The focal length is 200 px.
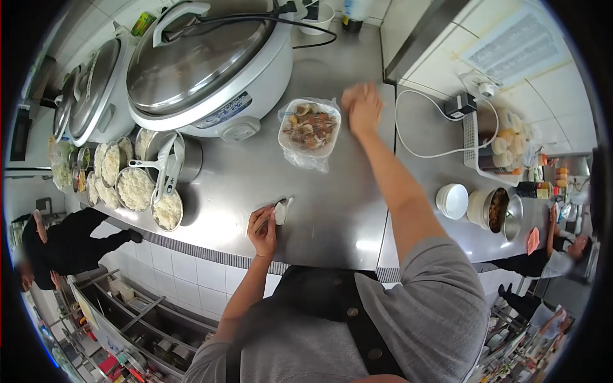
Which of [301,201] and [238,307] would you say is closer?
[238,307]

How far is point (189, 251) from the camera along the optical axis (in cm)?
152.8

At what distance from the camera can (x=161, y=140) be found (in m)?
0.461

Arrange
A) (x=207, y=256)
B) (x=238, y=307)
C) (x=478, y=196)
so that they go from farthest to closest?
(x=207, y=256), (x=478, y=196), (x=238, y=307)

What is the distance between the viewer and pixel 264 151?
1.814 feet

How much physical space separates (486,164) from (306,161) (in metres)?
0.596

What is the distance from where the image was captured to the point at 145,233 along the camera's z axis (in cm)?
148.5

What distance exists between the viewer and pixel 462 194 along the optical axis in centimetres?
47.1

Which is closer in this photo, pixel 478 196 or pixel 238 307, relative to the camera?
pixel 238 307

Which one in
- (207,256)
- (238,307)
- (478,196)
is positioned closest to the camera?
(238,307)

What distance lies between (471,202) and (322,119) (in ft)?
1.921

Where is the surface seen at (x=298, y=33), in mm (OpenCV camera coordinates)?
(-30, -599, 562)

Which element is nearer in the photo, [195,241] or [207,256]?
[195,241]

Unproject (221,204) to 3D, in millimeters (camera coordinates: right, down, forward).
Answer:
(-262, 39, 566)

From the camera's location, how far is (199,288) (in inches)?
60.65

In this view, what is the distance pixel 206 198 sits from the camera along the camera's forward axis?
1.871 ft

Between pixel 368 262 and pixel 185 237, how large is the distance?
23.96 inches

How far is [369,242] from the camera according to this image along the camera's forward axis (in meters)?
0.563

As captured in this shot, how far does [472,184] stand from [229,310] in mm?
895

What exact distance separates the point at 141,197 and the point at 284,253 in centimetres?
52.4

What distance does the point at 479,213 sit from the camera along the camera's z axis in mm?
472

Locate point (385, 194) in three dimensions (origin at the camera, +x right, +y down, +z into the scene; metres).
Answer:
(0.175, 0.005, 0.415)

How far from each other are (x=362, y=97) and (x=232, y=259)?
1.602 m
